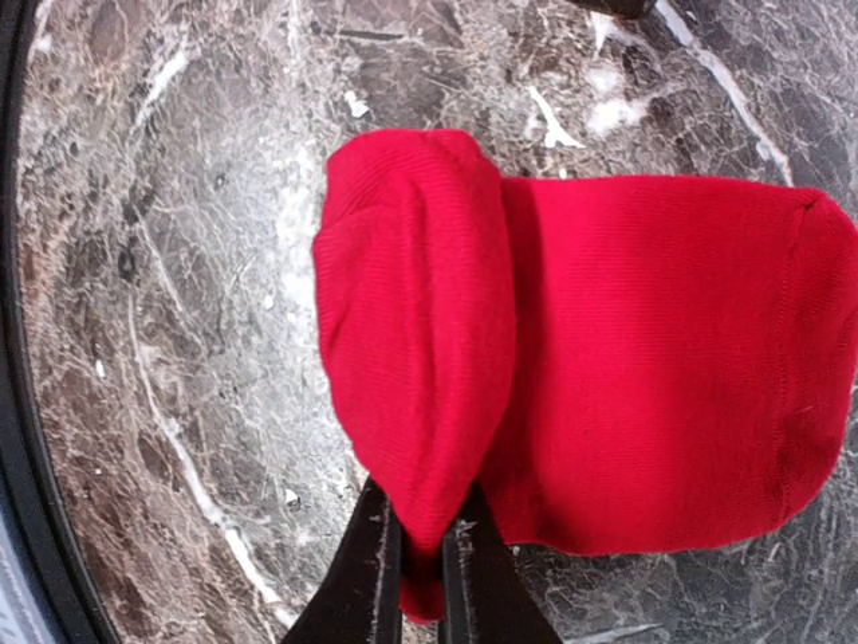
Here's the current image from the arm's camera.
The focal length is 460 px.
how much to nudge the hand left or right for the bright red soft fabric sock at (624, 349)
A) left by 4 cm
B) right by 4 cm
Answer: B)
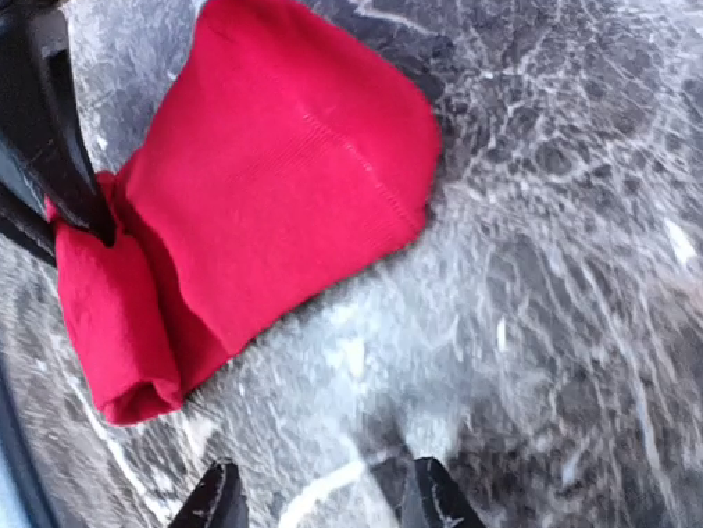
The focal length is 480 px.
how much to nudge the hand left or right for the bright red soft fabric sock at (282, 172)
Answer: left by 1 cm
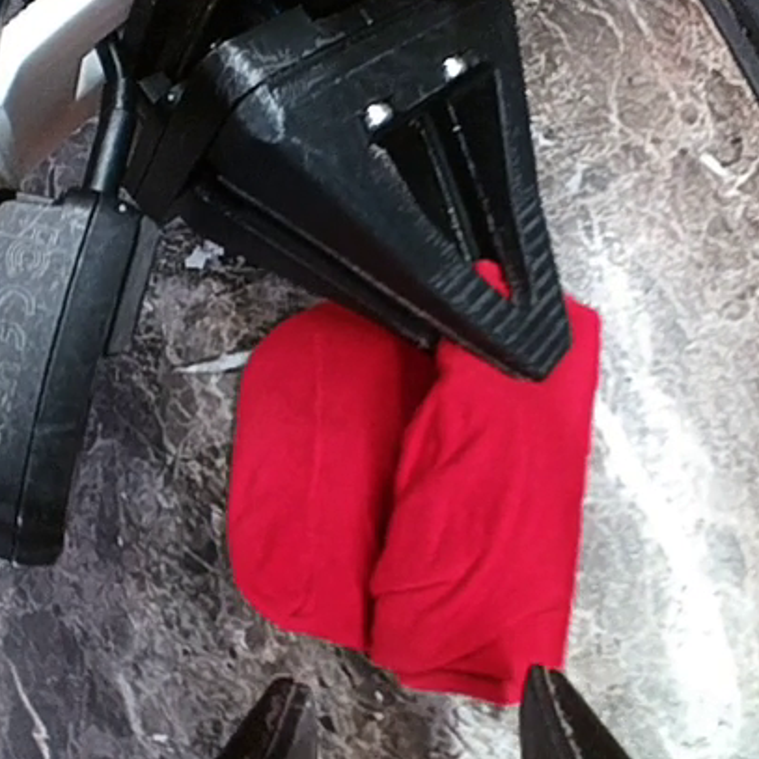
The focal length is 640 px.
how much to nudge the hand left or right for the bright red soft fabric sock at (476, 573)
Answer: right by 1 cm
